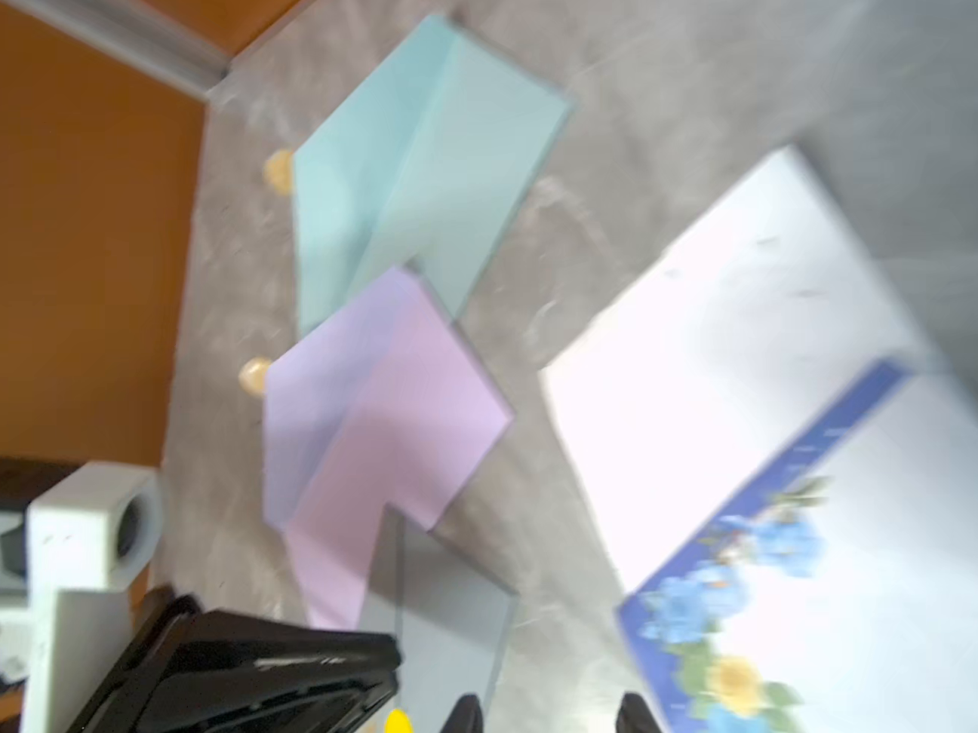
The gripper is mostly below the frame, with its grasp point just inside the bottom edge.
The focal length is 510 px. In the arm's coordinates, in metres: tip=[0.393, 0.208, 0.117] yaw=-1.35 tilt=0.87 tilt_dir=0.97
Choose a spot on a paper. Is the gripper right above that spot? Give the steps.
Paper: at (938, 618)
Spot straight below the gripper: (744, 623)
Gap right in the image: about 0.055 m
Gap up in the image: about 0.008 m
Image right, in the arm's axes = (cos(yaw), sin(yaw)) = (cos(-1.35), sin(-1.35)) = (0.219, -0.976)
Image up, in the arm's axes = (-sin(yaw), cos(yaw)) = (0.976, 0.219)
Move = gap right * image right + gap up * image up = 0.055 * (0.219, -0.976) + 0.008 * (0.976, 0.219) = (0.020, -0.052) m
New position = tip + move = (0.393, 0.208) + (0.020, -0.052) = (0.413, 0.156) m
Distance to move = sqrt(0.020^2 + (-0.052)^2) = 0.056 m
Lined up (within 0.02 m)? 0.056 >= 0.02, so no
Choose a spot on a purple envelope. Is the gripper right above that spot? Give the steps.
Purple envelope: at (388, 430)
Spot straight below the gripper: (744, 623)
Gap right in the image: about -0.214 m
Gap up in the image: about 0.081 m
Image right, in the arm's axes = (cos(yaw), sin(yaw)) = (cos(-1.35), sin(-1.35)) = (0.219, -0.976)
Image up, in the arm's axes = (-sin(yaw), cos(yaw)) = (0.976, 0.219)
Move = gap right * image right + gap up * image up = -0.214 * (0.219, -0.976) + 0.081 * (0.976, 0.219) = (0.032, 0.227) m
New position = tip + move = (0.393, 0.208) + (0.032, 0.227) = (0.425, 0.435) m
Distance to move = sqrt(0.032^2 + 0.227^2) = 0.229 m
Lined up (within 0.02 m)? 0.229 >= 0.02, so no
